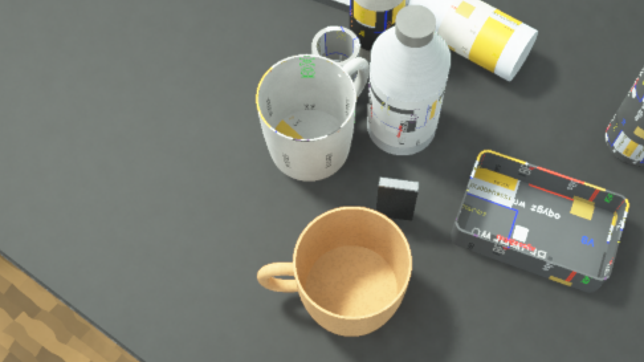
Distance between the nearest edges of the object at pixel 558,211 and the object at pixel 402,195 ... 3 cm
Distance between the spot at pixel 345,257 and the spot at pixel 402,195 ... 7 cm
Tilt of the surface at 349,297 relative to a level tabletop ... 0 degrees
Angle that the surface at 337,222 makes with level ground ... 88 degrees
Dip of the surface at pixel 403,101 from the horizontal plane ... 90 degrees
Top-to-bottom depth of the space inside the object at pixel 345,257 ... 7 cm
